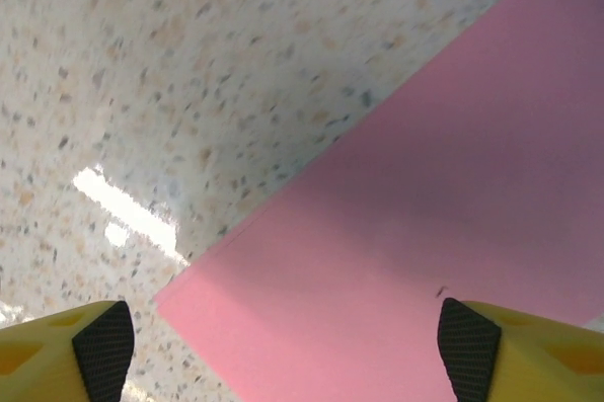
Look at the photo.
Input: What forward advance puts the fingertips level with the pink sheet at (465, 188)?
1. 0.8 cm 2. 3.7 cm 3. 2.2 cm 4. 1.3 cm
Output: 2
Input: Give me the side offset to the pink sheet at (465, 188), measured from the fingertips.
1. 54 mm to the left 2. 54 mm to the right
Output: 2
